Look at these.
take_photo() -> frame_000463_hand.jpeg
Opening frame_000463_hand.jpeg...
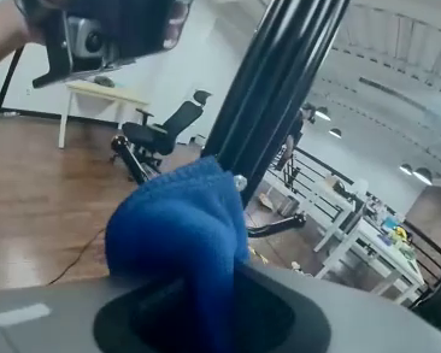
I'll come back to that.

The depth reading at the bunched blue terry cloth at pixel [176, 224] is 0.08 m.
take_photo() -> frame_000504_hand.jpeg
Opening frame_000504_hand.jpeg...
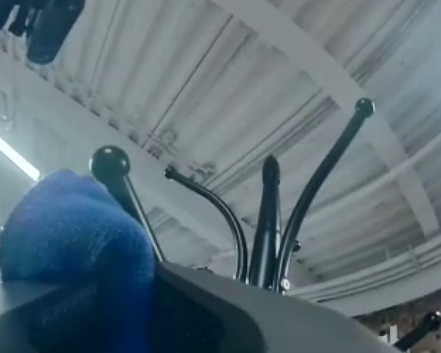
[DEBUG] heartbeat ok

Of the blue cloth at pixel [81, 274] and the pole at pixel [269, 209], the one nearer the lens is the blue cloth.
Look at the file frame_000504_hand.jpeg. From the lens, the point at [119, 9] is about 1.18 m away.
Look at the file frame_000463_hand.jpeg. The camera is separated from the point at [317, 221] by 3.20 m.
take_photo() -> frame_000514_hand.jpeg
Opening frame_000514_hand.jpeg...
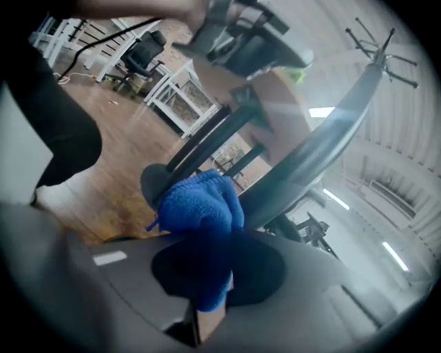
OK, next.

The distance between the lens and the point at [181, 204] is 0.09 m.
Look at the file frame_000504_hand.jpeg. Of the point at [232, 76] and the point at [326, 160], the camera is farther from the point at [232, 76].
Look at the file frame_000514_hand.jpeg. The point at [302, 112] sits 0.20 m from the camera.
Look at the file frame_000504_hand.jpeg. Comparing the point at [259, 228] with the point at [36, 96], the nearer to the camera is the point at [259, 228].
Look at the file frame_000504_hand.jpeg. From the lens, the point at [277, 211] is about 0.30 m away.
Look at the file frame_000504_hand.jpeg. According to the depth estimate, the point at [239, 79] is 1.49 m from the camera.
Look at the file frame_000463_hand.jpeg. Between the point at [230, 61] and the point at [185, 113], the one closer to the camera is the point at [185, 113].
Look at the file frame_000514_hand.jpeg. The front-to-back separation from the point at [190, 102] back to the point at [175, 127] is 0.38 m.
